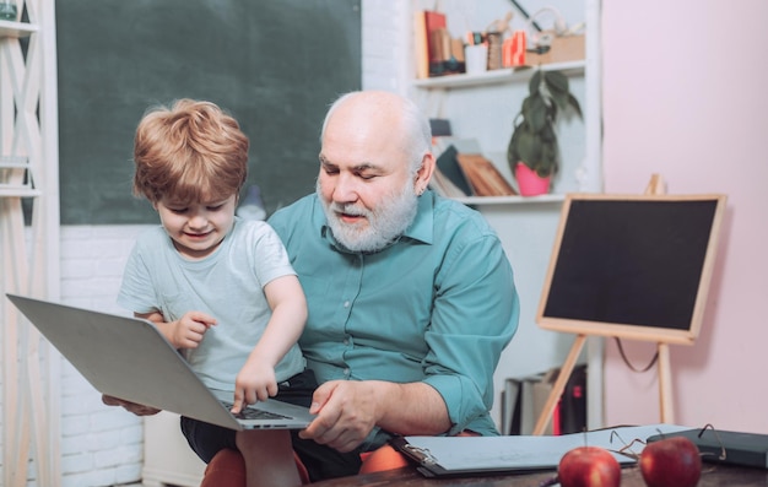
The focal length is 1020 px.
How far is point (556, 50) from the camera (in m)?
4.281
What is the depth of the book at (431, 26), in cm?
484.0
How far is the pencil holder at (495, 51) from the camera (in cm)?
460.9
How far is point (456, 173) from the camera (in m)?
4.652
